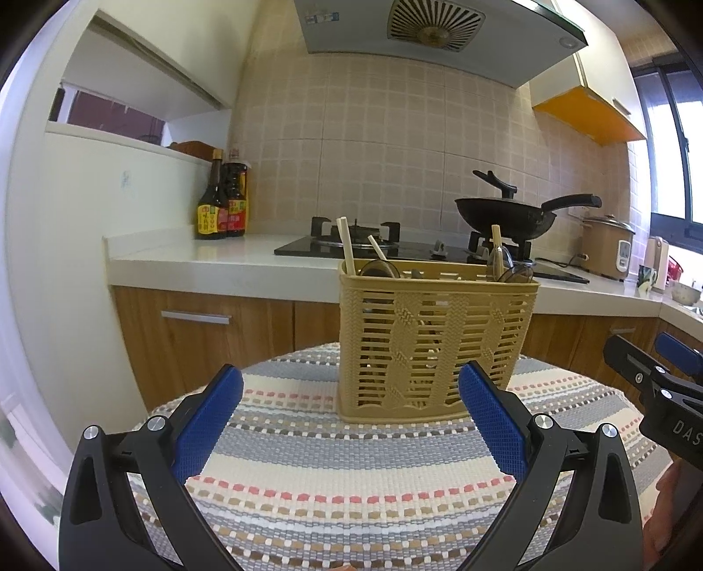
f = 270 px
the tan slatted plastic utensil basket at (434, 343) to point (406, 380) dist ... 43 mm
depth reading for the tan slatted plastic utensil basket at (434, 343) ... 217 mm
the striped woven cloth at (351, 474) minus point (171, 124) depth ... -599 mm
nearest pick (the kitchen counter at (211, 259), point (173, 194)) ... the kitchen counter at (211, 259)
